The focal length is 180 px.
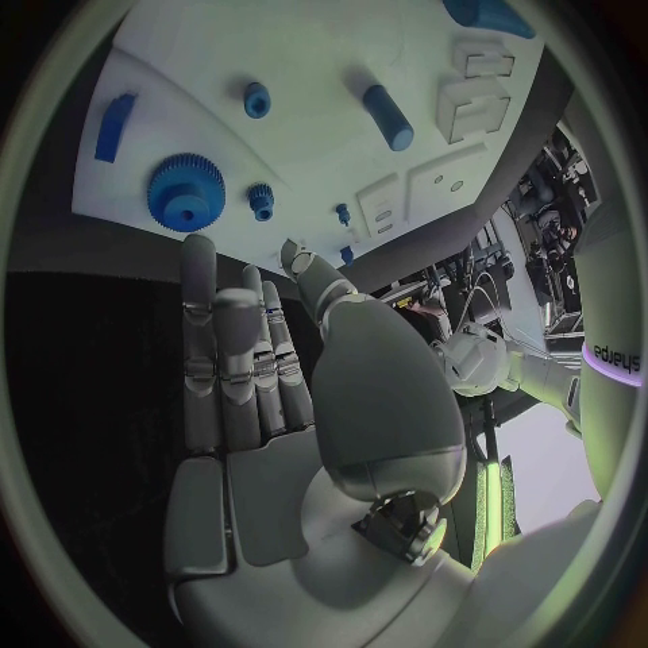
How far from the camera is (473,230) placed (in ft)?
1.291

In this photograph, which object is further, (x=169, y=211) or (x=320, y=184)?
(x=320, y=184)

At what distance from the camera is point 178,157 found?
0.079 metres

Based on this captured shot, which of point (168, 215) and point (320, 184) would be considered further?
point (320, 184)

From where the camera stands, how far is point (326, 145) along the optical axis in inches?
4.33

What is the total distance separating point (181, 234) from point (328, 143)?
0.150 m

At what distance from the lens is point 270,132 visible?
0.086 meters

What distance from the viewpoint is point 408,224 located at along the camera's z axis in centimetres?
27.3

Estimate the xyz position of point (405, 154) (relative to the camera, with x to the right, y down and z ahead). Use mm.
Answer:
(87, -138, 141)

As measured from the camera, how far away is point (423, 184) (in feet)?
0.578

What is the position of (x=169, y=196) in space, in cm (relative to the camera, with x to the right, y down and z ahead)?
(-10.3, -7.0, 8.7)

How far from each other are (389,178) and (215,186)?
0.172 meters

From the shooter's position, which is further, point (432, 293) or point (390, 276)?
point (432, 293)

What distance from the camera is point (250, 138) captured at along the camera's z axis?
84 millimetres

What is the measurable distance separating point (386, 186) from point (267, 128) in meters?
0.141

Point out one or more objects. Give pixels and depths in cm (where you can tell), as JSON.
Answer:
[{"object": "blue gear", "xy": [184, 193], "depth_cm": 9.0}, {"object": "smaller gear", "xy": [259, 199], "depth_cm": 13.4}, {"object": "blue rod", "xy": [388, 118]}, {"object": "flat blue bar", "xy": [115, 126]}]

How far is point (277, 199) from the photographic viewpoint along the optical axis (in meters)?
0.156

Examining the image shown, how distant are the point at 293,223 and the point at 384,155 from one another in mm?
114
